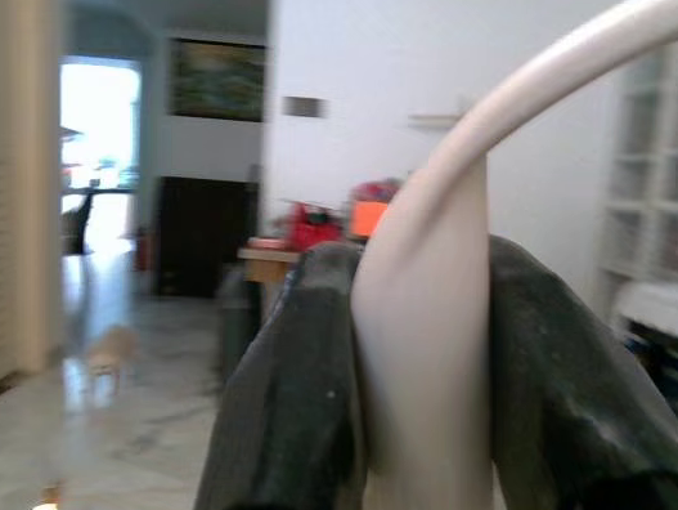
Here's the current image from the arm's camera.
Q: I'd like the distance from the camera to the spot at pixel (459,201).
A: It's about 6.9 centimetres away.
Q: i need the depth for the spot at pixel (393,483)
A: The camera is 7.5 centimetres from the spot at pixel (393,483).
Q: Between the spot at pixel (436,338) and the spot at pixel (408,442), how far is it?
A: Roughly 1.7 centimetres in a straight line.
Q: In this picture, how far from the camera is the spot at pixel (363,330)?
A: The depth is 7.0 centimetres.
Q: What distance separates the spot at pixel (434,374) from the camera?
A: It's roughly 6.8 centimetres from the lens.
